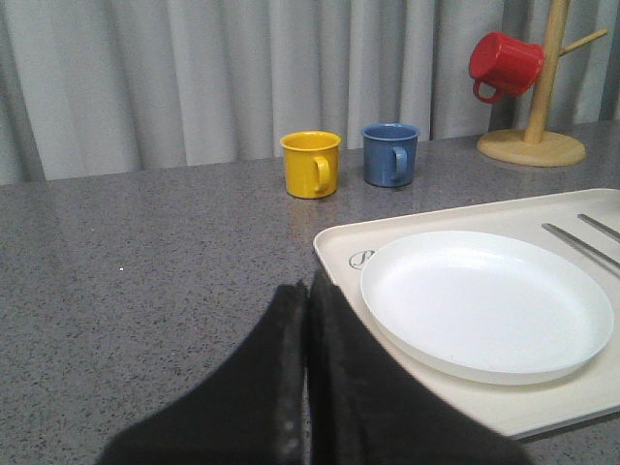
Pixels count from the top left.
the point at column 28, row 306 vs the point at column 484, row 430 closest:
The point at column 484, row 430
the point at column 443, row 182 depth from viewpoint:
64 cm
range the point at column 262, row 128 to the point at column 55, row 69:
30 cm
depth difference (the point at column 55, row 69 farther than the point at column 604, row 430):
36 cm
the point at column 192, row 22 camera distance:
66 cm
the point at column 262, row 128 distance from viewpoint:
76 cm
